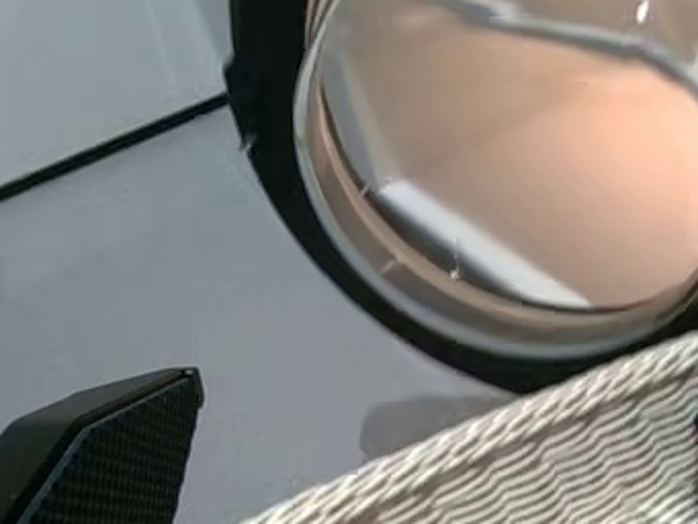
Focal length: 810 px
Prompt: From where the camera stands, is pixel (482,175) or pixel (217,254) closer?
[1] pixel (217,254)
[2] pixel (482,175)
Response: 2

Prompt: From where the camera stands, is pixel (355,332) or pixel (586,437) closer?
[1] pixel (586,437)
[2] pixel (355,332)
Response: 1

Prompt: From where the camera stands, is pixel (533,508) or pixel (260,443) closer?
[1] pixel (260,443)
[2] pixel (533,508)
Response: 2

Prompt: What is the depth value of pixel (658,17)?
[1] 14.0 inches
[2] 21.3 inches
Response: 1

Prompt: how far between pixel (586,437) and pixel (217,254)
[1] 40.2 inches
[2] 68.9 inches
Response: 1

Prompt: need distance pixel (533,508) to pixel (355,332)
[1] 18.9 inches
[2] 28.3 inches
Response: 2

